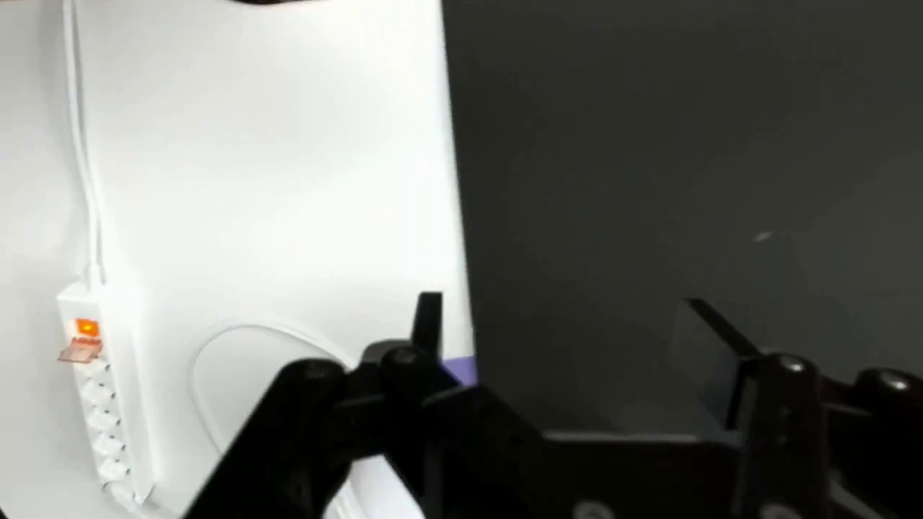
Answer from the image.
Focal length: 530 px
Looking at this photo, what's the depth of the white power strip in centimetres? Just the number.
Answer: 62.6
